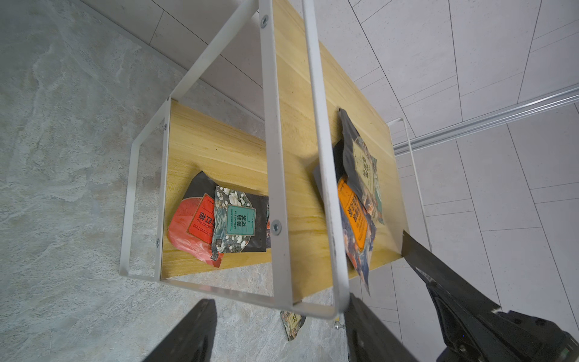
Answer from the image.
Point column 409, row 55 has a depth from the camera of 44.8 centimetres.
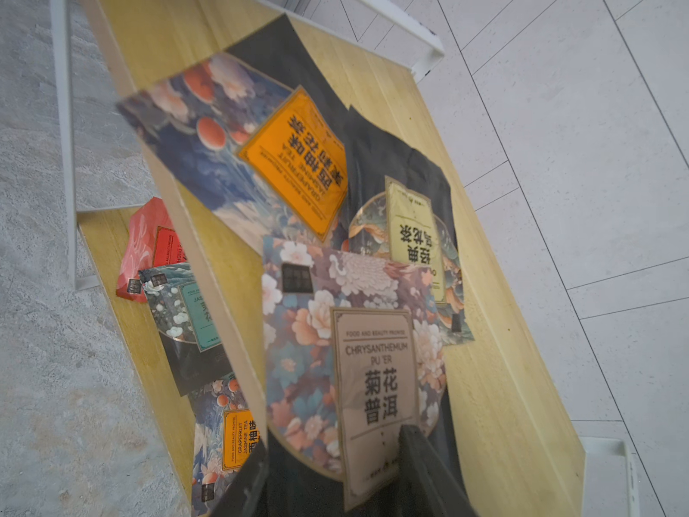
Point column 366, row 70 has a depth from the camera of 17.5 centimetres.
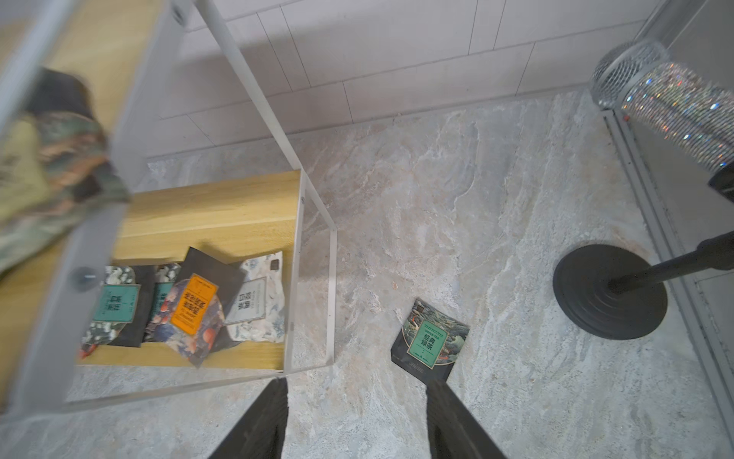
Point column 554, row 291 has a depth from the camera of 33.8 centimetres.
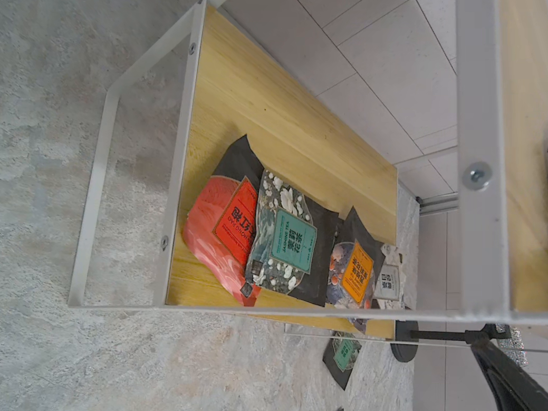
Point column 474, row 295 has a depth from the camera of 9.0 centimetres.
